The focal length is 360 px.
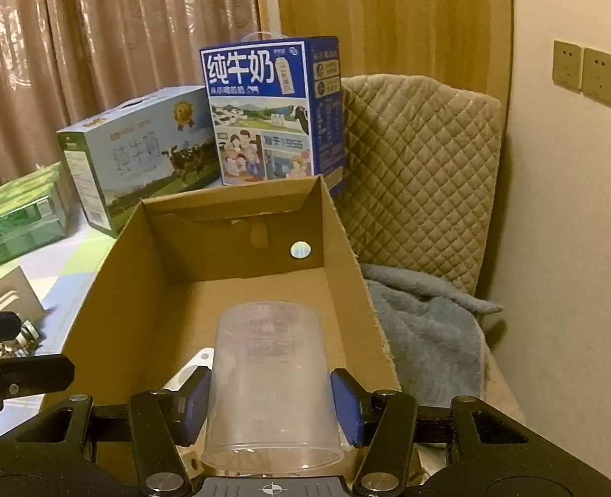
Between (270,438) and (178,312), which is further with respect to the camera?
(178,312)

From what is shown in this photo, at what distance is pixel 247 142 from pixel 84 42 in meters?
1.174

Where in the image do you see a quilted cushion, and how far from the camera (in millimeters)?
(414, 170), 699 millimeters

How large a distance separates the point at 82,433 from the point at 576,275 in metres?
0.755

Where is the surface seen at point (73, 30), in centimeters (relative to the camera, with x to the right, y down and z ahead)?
(-90.7, -93.5, 108.2)

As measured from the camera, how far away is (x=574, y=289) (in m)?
0.564

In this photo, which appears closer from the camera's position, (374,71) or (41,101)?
(374,71)

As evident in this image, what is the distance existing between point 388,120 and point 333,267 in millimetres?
393

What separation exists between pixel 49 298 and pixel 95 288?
0.931ft

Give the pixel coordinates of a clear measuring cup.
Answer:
(272, 385)

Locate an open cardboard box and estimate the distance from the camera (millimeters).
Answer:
(106, 302), 281 millimeters

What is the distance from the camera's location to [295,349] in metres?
0.130

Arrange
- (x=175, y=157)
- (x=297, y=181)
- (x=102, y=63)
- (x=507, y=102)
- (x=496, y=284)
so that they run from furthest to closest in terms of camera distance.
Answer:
(x=102, y=63), (x=496, y=284), (x=507, y=102), (x=175, y=157), (x=297, y=181)

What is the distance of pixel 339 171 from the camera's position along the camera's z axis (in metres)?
0.632

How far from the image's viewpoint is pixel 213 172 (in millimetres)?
724

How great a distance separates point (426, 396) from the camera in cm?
59.1

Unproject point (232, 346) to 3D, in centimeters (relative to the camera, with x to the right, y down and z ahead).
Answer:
(-2.7, 3.6, 12.9)

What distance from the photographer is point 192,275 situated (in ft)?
1.485

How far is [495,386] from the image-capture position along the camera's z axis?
0.640 m

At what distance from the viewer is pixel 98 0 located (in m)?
1.064
